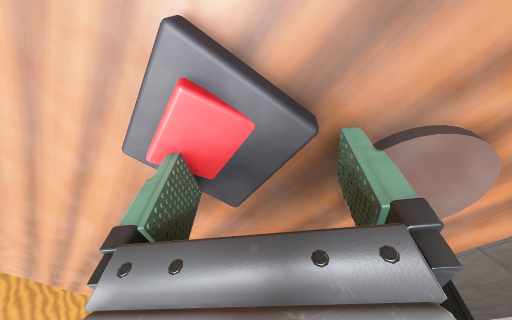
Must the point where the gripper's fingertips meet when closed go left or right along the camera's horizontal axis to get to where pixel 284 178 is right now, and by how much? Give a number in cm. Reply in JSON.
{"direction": "right", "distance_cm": 2.0}

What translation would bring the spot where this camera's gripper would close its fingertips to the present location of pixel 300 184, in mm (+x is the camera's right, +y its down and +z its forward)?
(34, 18, 42)

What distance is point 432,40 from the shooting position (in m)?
0.101

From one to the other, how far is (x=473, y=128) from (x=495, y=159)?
0.024 metres

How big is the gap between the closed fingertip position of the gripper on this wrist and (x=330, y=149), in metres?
0.053

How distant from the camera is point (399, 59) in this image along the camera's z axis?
0.108 meters

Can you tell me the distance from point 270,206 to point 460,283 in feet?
8.695

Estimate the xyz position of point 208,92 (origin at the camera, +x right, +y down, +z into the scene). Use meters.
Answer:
(-0.025, -0.035, 0.107)

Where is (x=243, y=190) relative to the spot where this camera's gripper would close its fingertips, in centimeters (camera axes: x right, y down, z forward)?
(-1.3, 2.0, 2.3)

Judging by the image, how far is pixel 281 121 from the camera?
0.115 meters

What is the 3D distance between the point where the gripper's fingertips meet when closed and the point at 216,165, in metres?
0.031

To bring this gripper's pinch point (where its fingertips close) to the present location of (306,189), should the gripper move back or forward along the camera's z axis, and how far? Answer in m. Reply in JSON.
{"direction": "forward", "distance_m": 0.045}

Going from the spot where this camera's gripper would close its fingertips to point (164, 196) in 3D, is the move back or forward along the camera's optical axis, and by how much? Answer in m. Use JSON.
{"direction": "back", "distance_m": 0.028}

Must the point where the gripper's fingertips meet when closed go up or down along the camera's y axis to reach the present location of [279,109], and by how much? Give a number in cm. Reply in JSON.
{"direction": "up", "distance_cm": 3.0}

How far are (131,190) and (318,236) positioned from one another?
0.643ft

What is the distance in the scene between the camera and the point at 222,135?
0.396ft

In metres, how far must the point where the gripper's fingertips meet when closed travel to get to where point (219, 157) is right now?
0.028

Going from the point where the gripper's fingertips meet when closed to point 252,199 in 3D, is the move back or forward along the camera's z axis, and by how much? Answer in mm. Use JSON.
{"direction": "forward", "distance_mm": 60}

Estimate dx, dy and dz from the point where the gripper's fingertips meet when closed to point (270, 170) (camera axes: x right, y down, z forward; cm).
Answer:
(0.6, 0.4, 0.8)

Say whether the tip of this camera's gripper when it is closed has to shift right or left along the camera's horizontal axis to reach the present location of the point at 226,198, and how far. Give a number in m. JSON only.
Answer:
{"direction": "left", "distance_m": 0.027}
